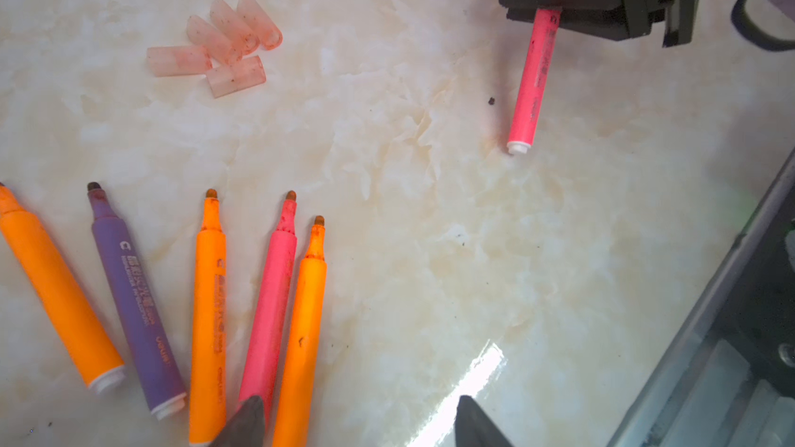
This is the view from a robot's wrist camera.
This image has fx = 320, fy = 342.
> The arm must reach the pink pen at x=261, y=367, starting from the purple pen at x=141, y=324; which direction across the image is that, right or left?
Right.
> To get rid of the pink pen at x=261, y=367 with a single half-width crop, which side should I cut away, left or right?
Left.
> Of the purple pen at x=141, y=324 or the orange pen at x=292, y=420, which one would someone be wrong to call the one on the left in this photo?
The orange pen.
